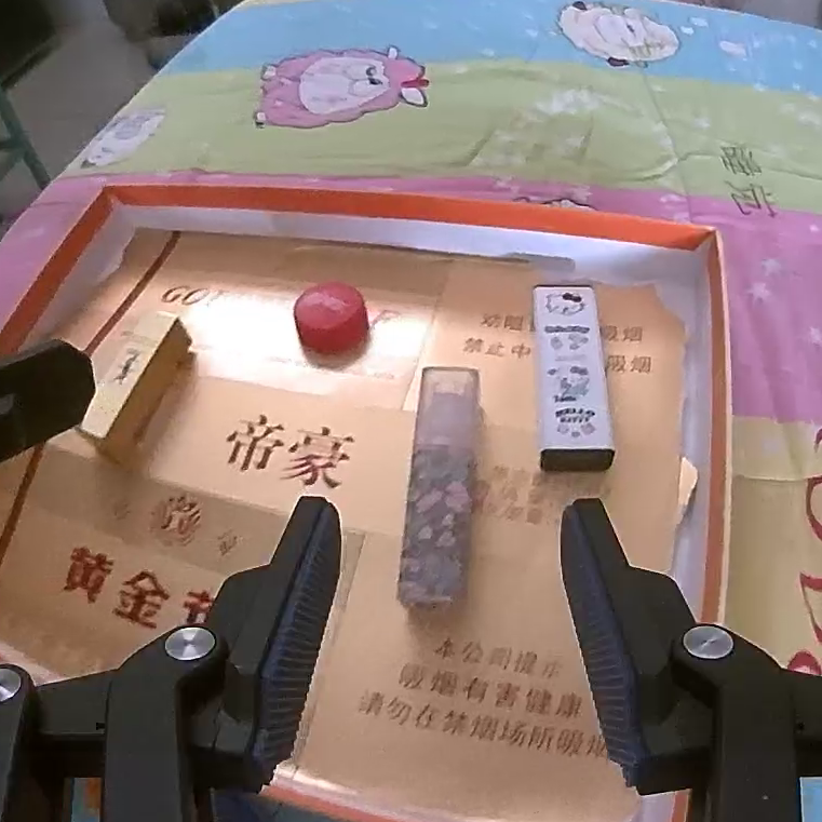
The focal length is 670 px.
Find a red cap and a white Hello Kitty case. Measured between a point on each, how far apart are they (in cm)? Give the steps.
Red cap: pixel (331, 315), depth ≈ 26.3 cm
White Hello Kitty case: pixel (574, 375), depth ≈ 23.5 cm
Offset in the image plane ≈ 9.4 cm
Depth offset = 26.3 − 23.5 = 2.8 cm
Straight-line distance = √(offset in the image plane² + depth offset²) = √(9.4² + 2.8²) = 9.8 cm
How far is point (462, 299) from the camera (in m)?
0.279
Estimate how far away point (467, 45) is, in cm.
43.1
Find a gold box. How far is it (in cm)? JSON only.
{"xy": [139, 391], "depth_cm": 24.0}
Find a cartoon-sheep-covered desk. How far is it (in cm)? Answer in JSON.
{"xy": [523, 110], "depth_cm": 37.2}
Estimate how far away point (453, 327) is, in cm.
27.0
